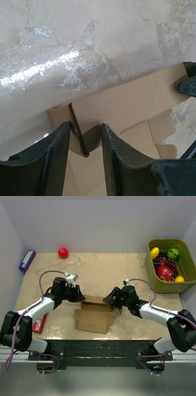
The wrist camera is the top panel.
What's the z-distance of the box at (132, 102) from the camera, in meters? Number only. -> 0.171
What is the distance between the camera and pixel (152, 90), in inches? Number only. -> 7.4
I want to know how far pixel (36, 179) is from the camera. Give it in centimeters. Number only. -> 5.8
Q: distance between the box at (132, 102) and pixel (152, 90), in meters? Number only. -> 0.034
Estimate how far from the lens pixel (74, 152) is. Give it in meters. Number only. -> 0.160
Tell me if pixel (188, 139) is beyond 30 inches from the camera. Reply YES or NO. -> NO.
